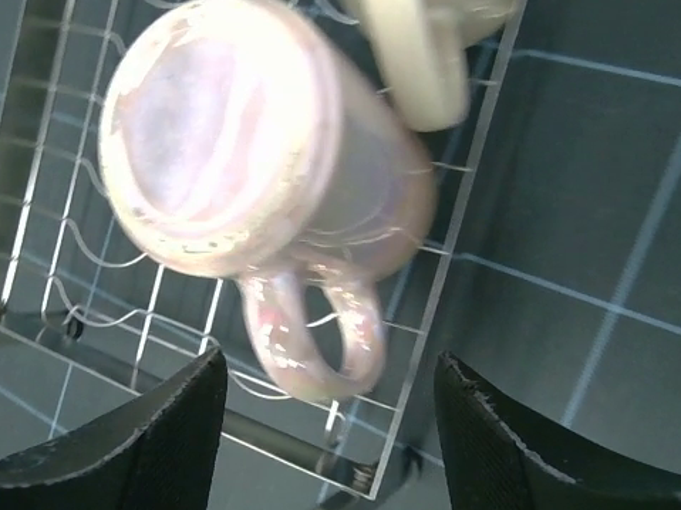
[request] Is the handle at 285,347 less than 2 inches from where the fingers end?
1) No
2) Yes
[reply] 2
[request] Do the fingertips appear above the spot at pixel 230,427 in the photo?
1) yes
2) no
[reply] 1
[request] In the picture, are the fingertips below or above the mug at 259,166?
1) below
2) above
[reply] 1
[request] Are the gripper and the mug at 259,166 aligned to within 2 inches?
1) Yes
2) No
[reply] 1
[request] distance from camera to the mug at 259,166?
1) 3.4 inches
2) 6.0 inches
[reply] 2
